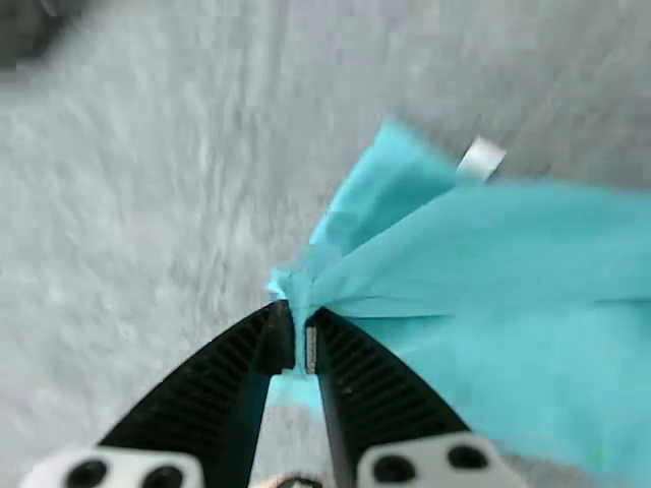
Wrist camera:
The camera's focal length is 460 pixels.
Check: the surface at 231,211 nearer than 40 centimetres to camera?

yes

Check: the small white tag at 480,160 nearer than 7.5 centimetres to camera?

no

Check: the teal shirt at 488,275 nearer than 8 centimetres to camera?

no

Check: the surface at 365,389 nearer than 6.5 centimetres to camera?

no

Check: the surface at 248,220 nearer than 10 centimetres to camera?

no

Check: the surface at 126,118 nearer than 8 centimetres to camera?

no

